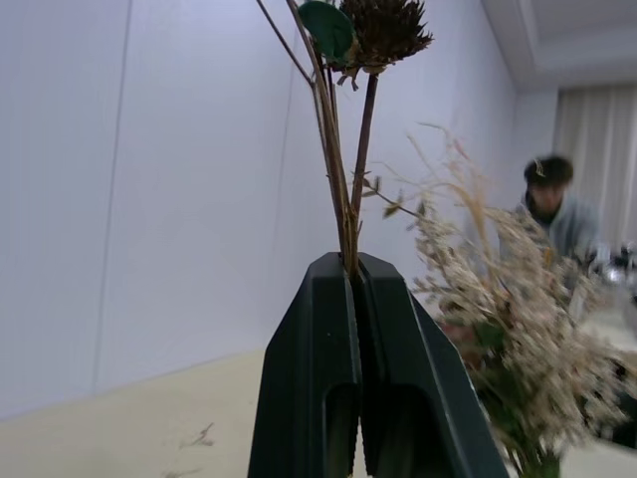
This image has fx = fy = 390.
(1) If you measured straight from the spot at pixel [142, 34] to the spot at pixel [96, 260] with a ruler, what would you get?
A) 17.6 centimeters
B) 31.2 centimeters
Solution: B)
(2) Nearer to camera: the spot at pixel [78, 395], or the spot at pixel [356, 299]?
A) the spot at pixel [356, 299]
B) the spot at pixel [78, 395]
Solution: A)
(3) Could you check if the spot at pixel [131, 193] is closer to the camera than 30 centimeters?
A) No
B) Yes
Solution: A)
